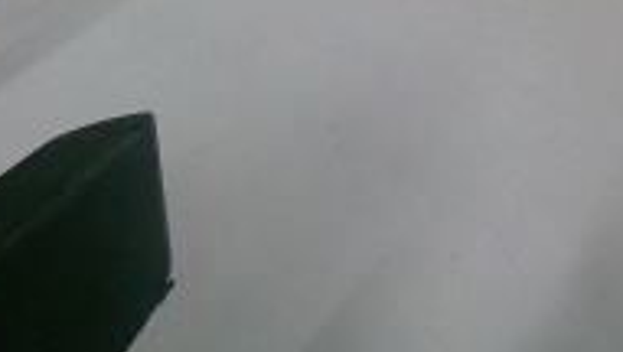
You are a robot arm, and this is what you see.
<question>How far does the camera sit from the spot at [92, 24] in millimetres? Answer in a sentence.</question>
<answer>I'd estimate 179 mm.</answer>
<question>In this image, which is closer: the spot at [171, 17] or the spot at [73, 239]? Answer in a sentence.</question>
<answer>The spot at [73, 239] is the nearer one.</answer>
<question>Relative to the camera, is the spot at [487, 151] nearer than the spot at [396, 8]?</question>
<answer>Yep.</answer>
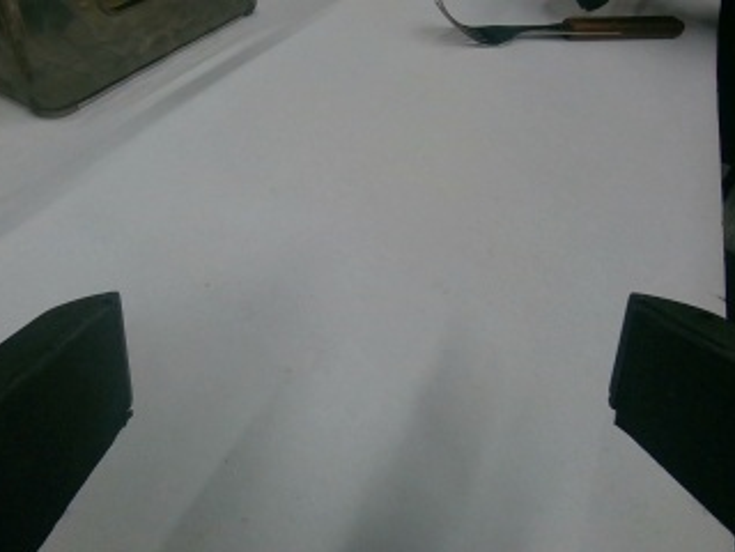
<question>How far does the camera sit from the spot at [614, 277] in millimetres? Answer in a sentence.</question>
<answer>I'd estimate 204 mm.</answer>
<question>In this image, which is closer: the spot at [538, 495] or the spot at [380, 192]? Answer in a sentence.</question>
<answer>The spot at [538, 495] is the nearer one.</answer>
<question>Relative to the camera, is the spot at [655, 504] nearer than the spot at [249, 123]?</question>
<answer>Yep.</answer>
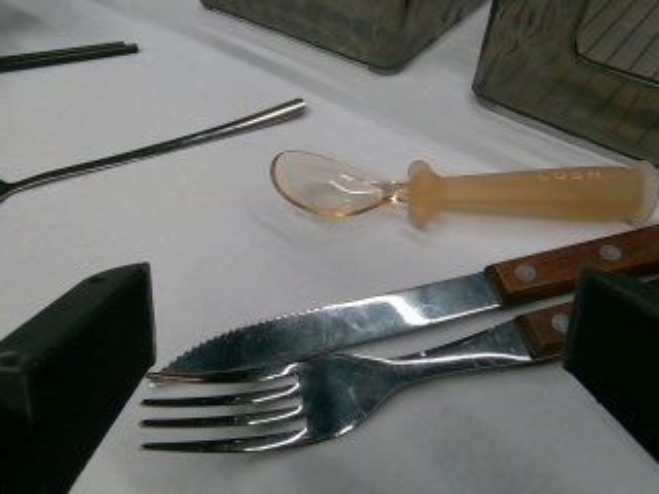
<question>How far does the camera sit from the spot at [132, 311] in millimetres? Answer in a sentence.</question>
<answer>I'd estimate 76 mm.</answer>
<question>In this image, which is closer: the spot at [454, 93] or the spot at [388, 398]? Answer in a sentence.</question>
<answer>The spot at [388, 398] is the nearer one.</answer>
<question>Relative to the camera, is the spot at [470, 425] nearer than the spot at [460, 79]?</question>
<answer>Yep.</answer>
